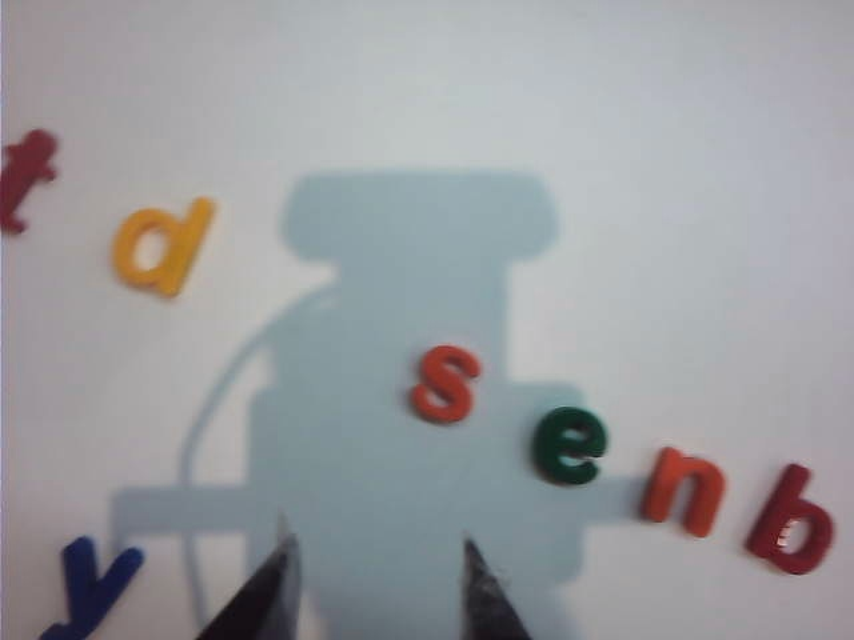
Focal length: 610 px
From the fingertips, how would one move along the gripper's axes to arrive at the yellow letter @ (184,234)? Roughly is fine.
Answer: left by 70 mm, up by 6 mm, forward by 110 mm
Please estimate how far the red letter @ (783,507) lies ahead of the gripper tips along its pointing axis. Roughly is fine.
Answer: ~75 mm
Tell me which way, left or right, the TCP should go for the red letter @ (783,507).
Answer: right
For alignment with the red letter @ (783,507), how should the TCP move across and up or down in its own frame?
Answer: right by 119 mm, down by 72 mm
